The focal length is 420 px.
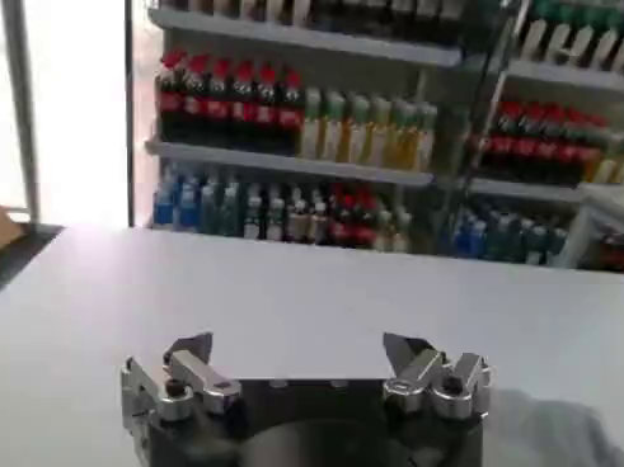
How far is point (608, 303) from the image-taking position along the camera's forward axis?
1.881ft

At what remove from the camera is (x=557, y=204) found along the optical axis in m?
1.671

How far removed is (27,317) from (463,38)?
1304 millimetres

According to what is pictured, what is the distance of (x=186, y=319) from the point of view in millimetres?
388

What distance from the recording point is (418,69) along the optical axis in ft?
5.231

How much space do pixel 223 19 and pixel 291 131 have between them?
36.1 cm

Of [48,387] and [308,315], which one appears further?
[308,315]

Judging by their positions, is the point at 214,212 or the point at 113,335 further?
the point at 214,212

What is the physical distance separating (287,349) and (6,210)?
82.74 inches

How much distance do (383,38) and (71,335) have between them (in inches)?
47.47

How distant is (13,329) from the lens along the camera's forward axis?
33.2 centimetres

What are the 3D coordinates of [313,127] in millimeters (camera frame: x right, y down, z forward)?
(0, -320, 1276)

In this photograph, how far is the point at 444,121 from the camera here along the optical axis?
1.331 m

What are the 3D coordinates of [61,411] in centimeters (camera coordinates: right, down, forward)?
(-17.3, 12.3, 27.2)

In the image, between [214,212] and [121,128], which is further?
[121,128]

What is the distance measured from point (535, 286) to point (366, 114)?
85.0 cm

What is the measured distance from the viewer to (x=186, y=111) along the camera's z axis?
121.0 cm

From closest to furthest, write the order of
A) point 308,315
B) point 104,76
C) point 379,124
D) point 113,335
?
point 113,335 → point 308,315 → point 379,124 → point 104,76

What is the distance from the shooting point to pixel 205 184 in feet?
4.745

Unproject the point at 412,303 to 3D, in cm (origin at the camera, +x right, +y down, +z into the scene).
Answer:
(11.3, 8.1, 49.0)

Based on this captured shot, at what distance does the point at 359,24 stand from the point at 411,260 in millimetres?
915

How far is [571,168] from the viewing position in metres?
1.442

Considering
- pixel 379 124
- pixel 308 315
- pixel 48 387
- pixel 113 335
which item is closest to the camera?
pixel 48 387
